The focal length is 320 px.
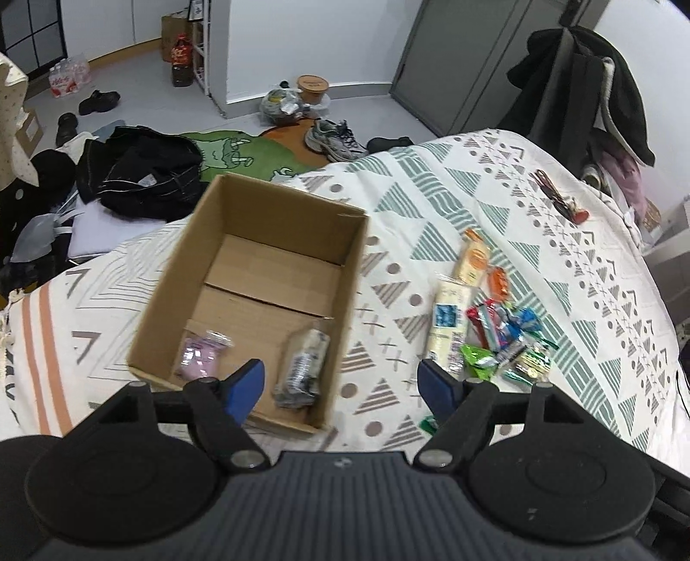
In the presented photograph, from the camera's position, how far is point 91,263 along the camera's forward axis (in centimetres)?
28.3

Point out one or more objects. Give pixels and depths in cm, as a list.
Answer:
- pink packet (199, 356): 25.6 cm
- grey packet (302, 367): 24.1 cm

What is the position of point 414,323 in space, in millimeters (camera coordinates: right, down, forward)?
(79, 40, 341)

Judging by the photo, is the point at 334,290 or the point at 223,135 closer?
the point at 334,290

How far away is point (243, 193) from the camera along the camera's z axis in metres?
0.290

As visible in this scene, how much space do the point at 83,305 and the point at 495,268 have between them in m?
0.499

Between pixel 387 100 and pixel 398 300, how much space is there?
4.877 feet

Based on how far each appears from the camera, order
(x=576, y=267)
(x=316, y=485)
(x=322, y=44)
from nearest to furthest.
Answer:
(x=316, y=485) → (x=576, y=267) → (x=322, y=44)

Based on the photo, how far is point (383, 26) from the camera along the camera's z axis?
1.084 metres

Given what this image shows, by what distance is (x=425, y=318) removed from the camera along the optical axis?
34.7 cm

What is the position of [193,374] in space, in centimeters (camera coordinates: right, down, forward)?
(-12.8, 7.5, 25.0)

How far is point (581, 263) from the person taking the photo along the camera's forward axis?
1.511ft

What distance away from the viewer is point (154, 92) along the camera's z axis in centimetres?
114.7

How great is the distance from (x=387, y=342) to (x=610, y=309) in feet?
1.465

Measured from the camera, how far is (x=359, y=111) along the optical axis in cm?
133.5

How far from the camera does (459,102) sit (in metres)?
1.194

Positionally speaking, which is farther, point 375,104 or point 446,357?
point 375,104

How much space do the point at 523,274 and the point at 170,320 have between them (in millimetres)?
446
